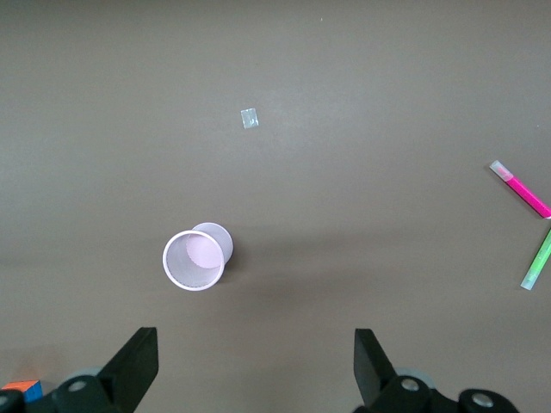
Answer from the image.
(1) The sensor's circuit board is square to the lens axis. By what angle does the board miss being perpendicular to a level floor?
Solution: 81 degrees
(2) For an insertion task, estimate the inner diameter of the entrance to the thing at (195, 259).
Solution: 0.079 m
